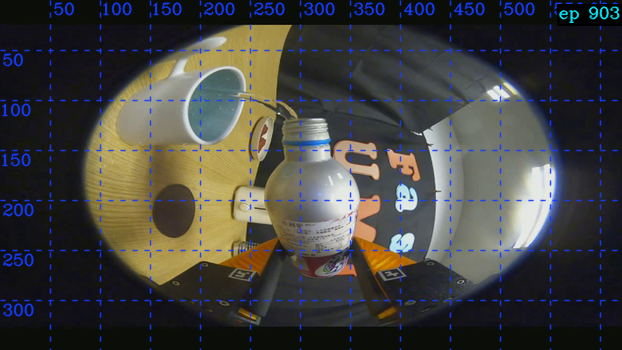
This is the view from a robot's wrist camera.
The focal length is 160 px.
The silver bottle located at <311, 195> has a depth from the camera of 3.4 inches.
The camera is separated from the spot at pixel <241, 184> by 20.5 inches.
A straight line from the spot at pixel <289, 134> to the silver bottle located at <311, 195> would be 1.7 inches long.
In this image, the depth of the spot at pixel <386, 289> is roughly 2.1 inches.
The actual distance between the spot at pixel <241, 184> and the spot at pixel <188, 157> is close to 13.3 inches.
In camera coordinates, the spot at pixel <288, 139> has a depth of 3.6 inches.
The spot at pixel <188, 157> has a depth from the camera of 7.7 inches.
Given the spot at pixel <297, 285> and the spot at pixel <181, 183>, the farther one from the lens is the spot at pixel <297, 285>.
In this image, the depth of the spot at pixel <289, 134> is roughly 3.6 inches.
